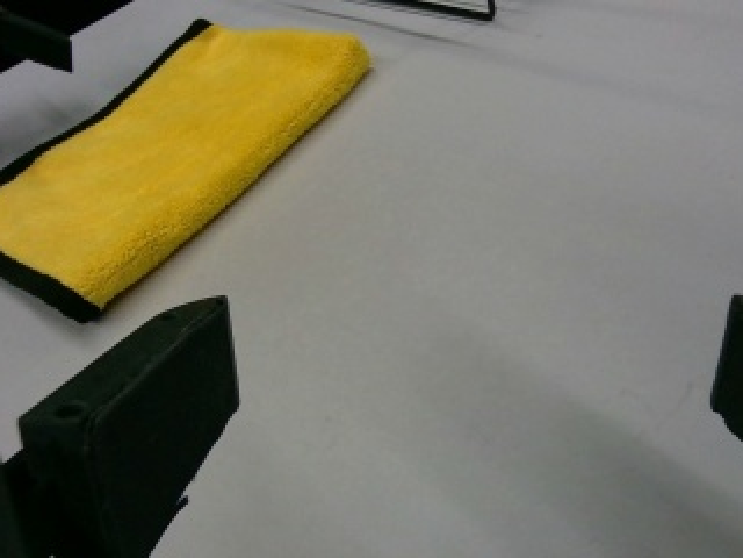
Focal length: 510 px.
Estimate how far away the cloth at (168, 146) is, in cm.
26.0
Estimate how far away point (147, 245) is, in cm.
22.1
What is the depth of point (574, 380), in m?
0.15
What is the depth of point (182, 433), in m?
0.07
